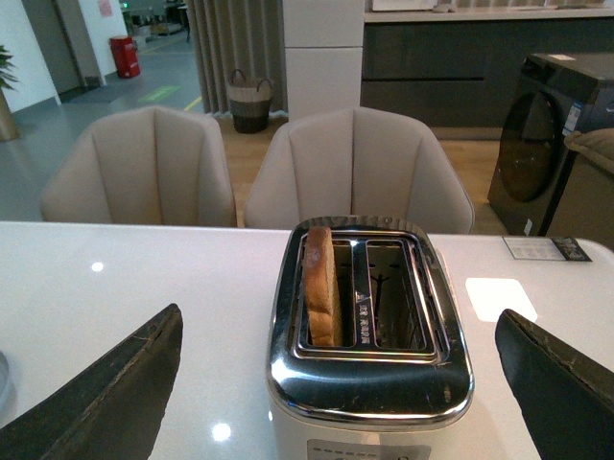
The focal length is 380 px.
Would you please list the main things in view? Toaster, bread, white table, two chairs, basket, cabinets, black front-loading machine, gripper fingers.
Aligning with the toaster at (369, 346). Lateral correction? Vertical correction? Right: 3.9cm; down: 14.7cm
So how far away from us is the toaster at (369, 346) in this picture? 28.6cm
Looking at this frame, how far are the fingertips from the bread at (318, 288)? 20.3cm
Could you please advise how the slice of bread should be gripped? Gently, by its exposed top edge.
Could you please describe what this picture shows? A toaster with a slice of bread in one slot stands on a white table between two dark gripper fingers, with two beige chairs and some cabinets behind it.
